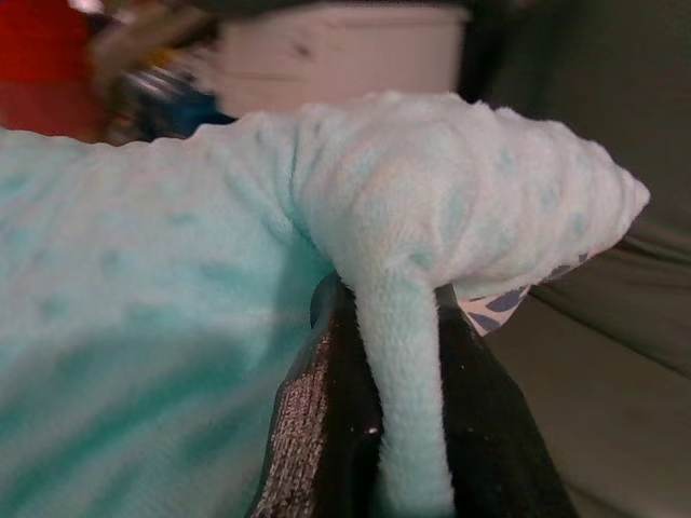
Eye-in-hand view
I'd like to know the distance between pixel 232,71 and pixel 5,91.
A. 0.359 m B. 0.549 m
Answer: B
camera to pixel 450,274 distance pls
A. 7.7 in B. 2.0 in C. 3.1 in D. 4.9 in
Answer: C
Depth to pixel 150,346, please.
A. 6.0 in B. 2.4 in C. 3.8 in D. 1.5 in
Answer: C
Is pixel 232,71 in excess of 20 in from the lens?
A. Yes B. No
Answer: A
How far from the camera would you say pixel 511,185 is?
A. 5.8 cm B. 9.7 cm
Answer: B
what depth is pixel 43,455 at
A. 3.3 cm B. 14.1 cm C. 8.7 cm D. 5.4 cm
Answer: C
